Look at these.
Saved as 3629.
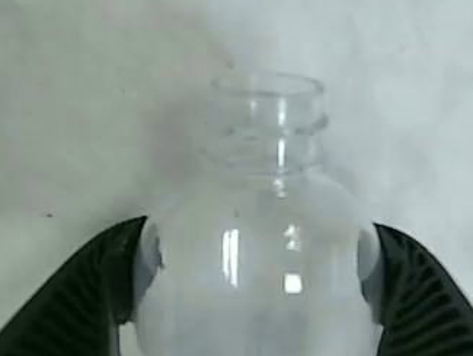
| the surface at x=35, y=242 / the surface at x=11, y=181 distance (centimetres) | 1.5 |
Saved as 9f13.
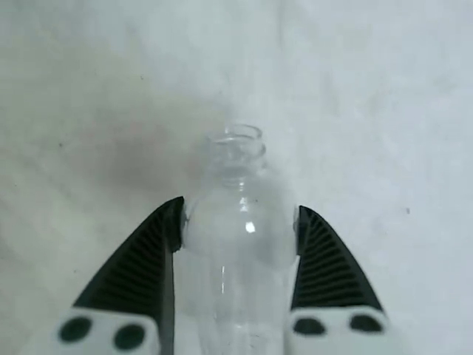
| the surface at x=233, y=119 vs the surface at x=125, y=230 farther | surface at x=125, y=230 |
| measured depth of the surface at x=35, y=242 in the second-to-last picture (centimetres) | 15.4 |
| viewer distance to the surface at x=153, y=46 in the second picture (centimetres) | 11.0 |
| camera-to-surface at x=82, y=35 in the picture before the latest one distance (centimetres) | 14.1 |
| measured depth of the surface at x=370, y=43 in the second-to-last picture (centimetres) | 14.7 |
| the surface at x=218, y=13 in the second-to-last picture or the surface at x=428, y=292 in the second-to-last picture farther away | surface at x=218, y=13 in the second-to-last picture |
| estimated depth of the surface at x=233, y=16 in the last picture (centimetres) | 10.4 |
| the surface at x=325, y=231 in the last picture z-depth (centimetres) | 11.6 |
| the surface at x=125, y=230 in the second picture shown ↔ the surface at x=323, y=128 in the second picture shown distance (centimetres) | 9.2 |
